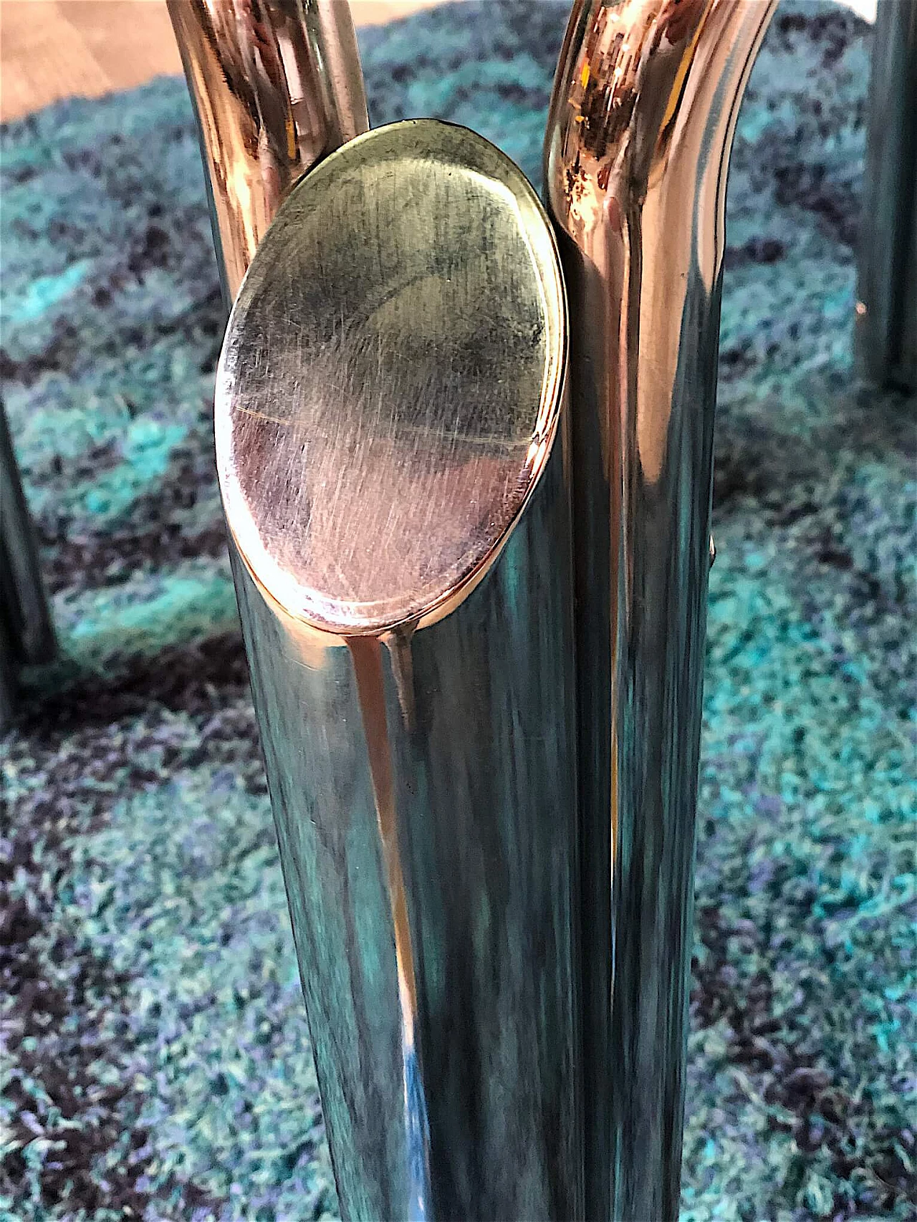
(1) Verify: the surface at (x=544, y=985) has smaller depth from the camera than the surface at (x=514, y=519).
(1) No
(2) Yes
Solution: (1)
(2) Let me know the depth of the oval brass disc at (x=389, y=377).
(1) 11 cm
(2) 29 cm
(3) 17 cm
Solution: (2)
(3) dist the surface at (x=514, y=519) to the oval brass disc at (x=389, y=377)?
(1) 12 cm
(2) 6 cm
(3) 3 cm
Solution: (3)
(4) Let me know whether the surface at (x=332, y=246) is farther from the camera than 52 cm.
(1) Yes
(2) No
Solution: (2)
